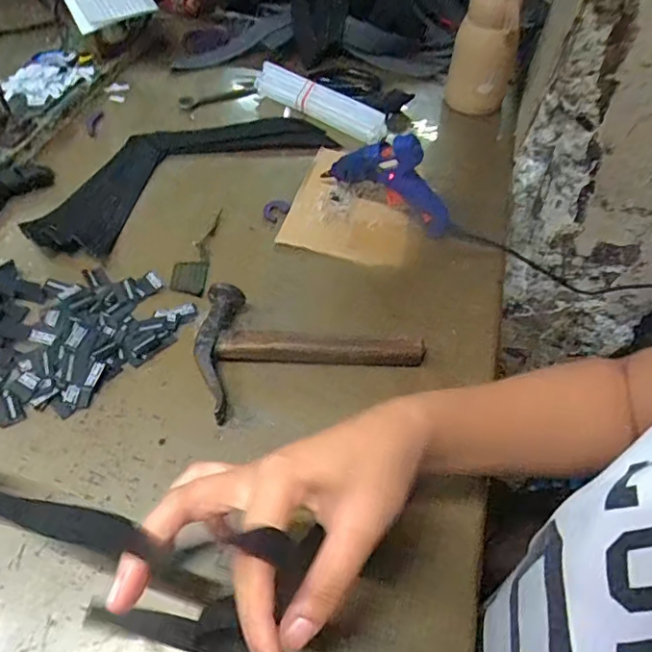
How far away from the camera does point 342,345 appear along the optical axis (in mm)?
458

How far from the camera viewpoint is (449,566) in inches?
14.40

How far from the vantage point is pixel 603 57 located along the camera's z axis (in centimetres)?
47.0

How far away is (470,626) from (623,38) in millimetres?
467

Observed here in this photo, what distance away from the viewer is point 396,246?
558mm

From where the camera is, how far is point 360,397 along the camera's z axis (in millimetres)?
444

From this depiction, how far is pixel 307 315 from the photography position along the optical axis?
500 mm

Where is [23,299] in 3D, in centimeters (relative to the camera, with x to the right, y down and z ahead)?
(-27.1, -2.4, 48.6)

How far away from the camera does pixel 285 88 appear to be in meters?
0.701

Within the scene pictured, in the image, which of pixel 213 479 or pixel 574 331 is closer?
pixel 213 479

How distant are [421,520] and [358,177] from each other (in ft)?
1.112

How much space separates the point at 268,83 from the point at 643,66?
429 mm

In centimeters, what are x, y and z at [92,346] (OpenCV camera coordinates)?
(-19.3, 1.7, 44.9)

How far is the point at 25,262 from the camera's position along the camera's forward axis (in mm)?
506

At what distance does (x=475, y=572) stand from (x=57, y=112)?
670 mm

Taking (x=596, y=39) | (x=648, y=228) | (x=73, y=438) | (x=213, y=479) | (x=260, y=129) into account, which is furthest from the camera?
(x=260, y=129)

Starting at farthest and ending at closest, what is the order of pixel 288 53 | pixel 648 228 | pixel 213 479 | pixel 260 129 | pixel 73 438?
pixel 288 53
pixel 260 129
pixel 648 228
pixel 73 438
pixel 213 479

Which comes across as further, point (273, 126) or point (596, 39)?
point (273, 126)

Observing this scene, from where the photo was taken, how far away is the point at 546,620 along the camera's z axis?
0.257 m

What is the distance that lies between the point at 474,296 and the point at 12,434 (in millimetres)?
407

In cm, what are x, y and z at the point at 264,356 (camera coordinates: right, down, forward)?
(-5.1, 2.5, 45.2)

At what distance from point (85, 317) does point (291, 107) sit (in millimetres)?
396

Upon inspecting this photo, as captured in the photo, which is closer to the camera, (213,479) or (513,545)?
(213,479)
